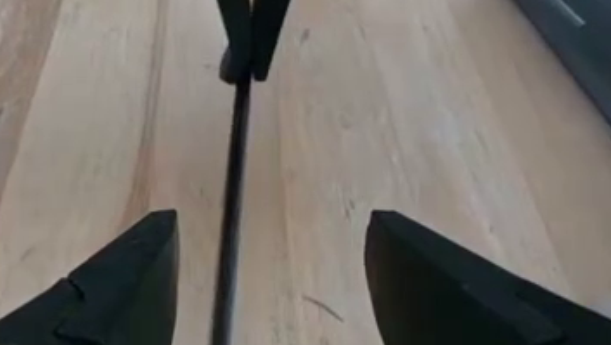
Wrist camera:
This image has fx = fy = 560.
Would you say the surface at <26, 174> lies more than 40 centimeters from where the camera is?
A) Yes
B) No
B) No

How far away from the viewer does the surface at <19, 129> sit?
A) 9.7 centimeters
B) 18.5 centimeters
B) 18.5 centimeters

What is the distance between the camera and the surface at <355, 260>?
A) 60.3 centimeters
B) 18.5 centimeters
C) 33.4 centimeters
B) 18.5 centimeters

